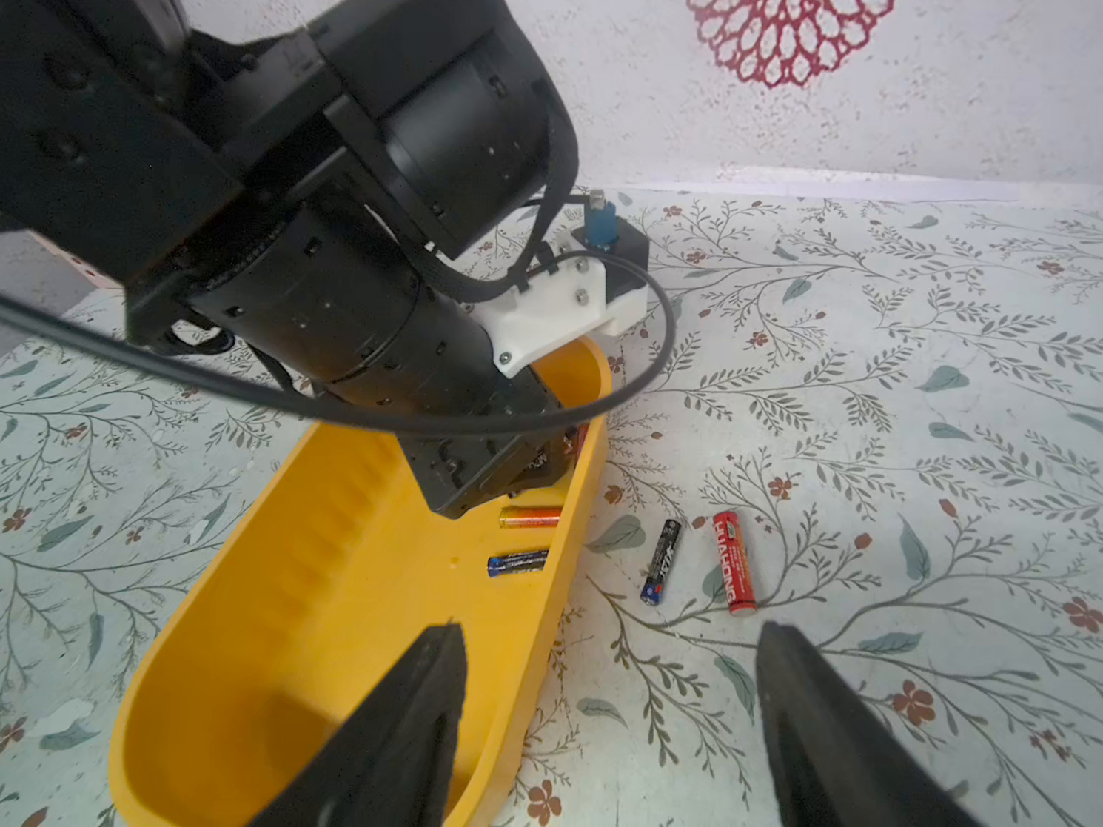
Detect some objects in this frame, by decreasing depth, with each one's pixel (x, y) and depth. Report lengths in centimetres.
- yellow plastic bin: [341, 562], 29.0 cm
- black battery: [533, 560], 27.1 cm
- black battery: [659, 568], 25.9 cm
- red battery: [736, 570], 24.8 cm

